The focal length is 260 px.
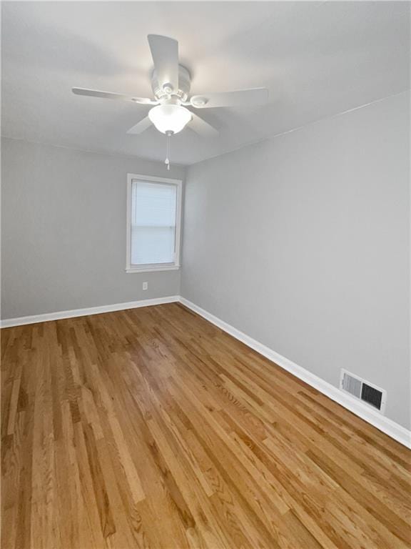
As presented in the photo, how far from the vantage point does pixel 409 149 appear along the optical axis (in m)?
1.75

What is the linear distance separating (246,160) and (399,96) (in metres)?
1.58

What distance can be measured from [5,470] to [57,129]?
3.03m

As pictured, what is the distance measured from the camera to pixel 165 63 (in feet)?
4.29

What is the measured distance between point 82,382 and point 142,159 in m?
3.22

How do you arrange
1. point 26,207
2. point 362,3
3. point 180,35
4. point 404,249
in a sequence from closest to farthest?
point 362,3 → point 180,35 → point 404,249 → point 26,207

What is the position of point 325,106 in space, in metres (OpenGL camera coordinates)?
(0.94, 1.32, -2.04)

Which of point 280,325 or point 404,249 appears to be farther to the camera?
point 280,325

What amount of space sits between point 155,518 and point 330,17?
2.56 m

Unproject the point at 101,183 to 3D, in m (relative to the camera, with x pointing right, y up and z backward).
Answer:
(-1.53, 1.34, -3.82)

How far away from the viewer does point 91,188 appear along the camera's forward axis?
12.3 ft

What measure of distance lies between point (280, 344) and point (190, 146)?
260 centimetres

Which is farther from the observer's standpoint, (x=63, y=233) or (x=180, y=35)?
(x=63, y=233)

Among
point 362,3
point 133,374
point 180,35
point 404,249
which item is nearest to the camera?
point 362,3

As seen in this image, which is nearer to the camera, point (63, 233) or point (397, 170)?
point (397, 170)

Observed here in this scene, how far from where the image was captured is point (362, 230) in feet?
6.69

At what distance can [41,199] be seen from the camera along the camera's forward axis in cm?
346

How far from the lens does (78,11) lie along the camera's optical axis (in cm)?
121

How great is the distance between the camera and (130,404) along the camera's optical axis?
2.11 metres

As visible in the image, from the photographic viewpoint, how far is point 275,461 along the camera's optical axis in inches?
65.0

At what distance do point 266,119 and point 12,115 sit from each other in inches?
94.1

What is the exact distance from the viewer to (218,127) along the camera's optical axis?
2590 millimetres

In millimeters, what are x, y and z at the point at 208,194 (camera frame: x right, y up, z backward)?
(48, 1182, -3861)
